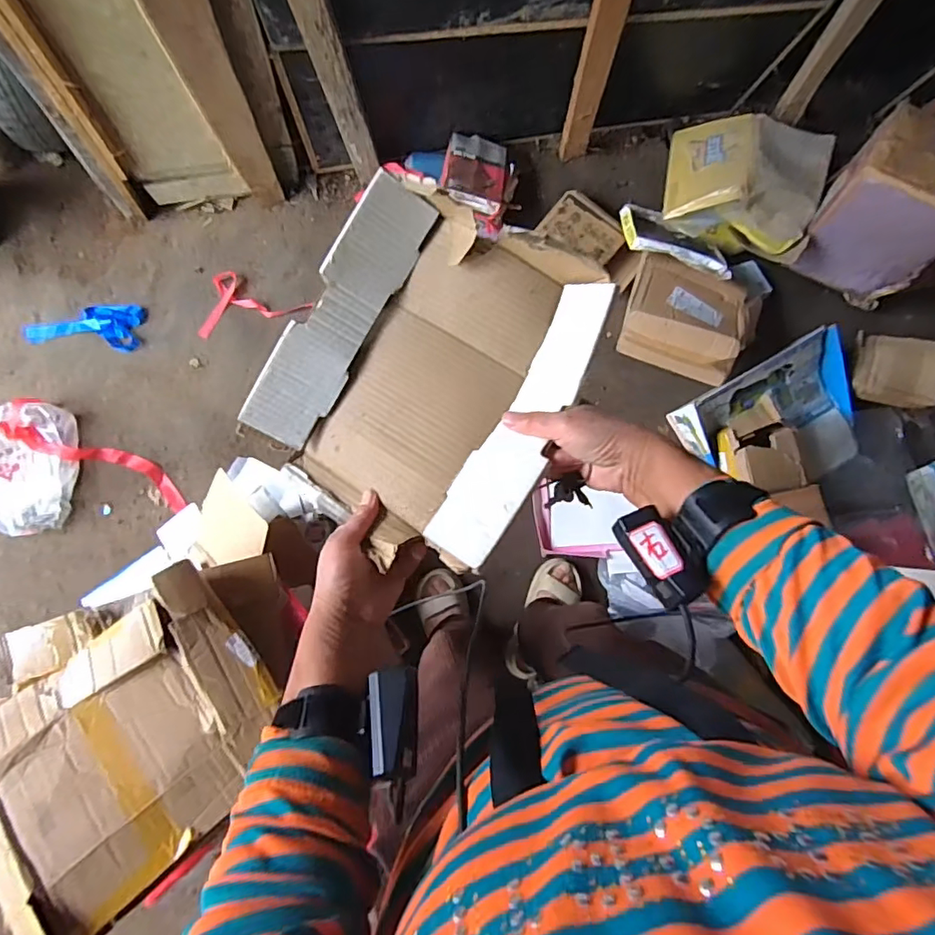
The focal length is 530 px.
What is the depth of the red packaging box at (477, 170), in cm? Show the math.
Edge pixels: (499, 144), (476, 214)
Real span ~ 18.5 cm
Span in the image = sqrt((499 - 476)**2 + (214 - 144)**2) = 74 px
Depth = focal length * real span / span in the image = 530 * 18.5 / 74 = 132.5 cm
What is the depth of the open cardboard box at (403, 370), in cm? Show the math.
Edge pixels: (525, 262), (388, 539)
Real span ~ 28.6 cm
Span in the image = sqrt((525 - 388)**2 + (539 - 262)**2) = 309 px
Depth = focal length * real span / span in the image = 530 * 28.6 / 309 = 49.1 cm
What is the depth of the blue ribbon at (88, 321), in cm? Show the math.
Edge pixels: (24, 328), (139, 328)
Real span ~ 28.4 cm
Span in the image = 139 - 24 = 115 px
Depth = focal length * real span / span in the image = 530 * 28.4 / 115 = 130.9 cm
